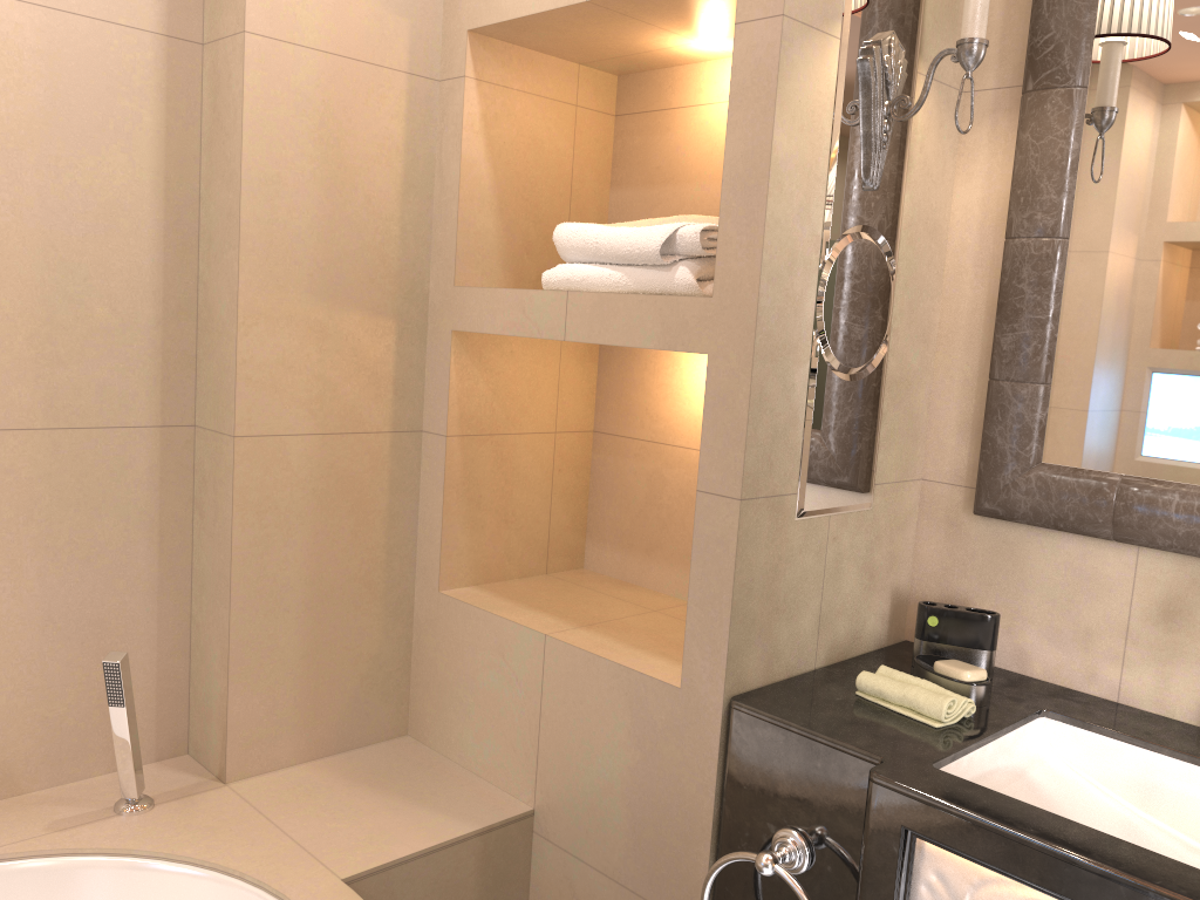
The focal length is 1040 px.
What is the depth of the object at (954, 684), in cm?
155.2
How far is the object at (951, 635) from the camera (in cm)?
164.0
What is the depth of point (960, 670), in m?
1.520
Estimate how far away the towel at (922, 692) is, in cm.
148.0
